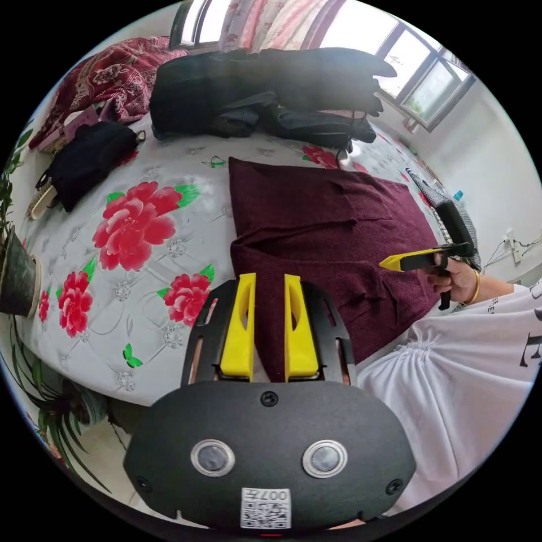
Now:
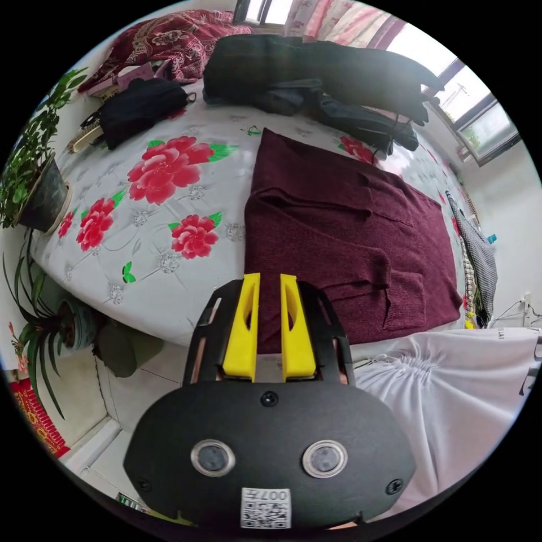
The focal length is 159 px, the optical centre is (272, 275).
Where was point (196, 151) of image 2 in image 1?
[161, 198]
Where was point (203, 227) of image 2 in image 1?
[198, 286]
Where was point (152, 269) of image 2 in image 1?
[157, 347]
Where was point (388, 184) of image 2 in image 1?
[359, 184]
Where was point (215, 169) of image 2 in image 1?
[189, 216]
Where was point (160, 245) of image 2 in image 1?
[155, 318]
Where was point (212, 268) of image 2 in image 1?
hidden
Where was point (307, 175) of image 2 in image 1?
[287, 199]
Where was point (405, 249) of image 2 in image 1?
[392, 243]
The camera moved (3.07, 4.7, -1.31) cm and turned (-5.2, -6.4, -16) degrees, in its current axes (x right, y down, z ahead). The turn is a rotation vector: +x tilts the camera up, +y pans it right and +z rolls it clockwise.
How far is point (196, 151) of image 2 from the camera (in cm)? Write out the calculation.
In image 1: (161, 198)
Lens distortion: too large to triangulate
Estimated depth ≈ 25.2 cm
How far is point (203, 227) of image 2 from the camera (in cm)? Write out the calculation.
In image 1: (198, 286)
Lens distortion: too large to triangulate
Estimated depth ≈ 23.5 cm
